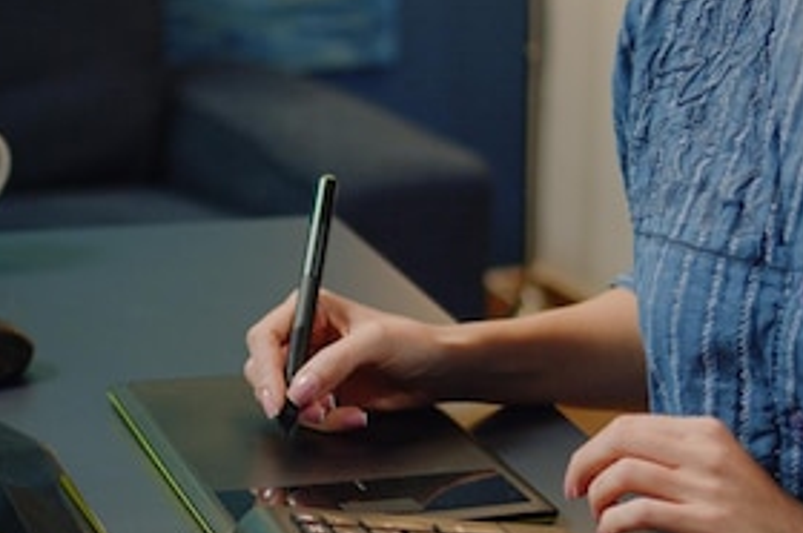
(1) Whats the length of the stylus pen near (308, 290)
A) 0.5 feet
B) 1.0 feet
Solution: A)
